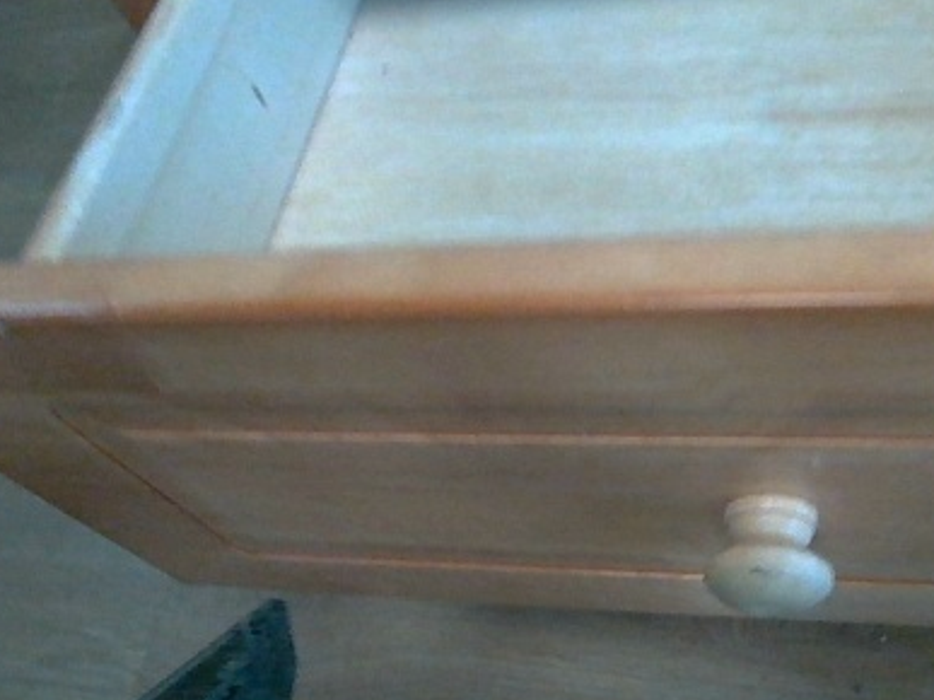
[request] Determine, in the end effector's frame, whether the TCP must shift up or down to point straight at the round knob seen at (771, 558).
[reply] down
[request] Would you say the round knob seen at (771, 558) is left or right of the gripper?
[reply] right
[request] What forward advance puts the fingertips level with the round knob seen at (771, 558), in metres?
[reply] 0.064
